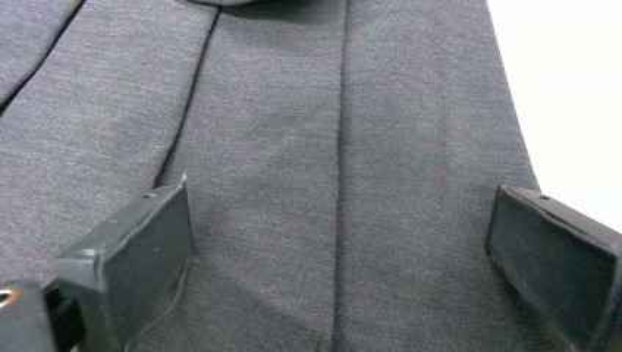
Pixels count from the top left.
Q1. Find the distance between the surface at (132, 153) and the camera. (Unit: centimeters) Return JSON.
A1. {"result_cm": 10.0}

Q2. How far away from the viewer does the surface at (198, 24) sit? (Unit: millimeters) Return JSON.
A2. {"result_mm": 138}

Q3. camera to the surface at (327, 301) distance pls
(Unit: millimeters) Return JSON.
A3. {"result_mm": 87}

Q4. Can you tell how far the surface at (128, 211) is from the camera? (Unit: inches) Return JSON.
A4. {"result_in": 2.9}

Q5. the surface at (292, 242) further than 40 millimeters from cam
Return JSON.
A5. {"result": true}

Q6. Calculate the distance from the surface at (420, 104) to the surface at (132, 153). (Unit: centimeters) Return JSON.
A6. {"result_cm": 10.0}

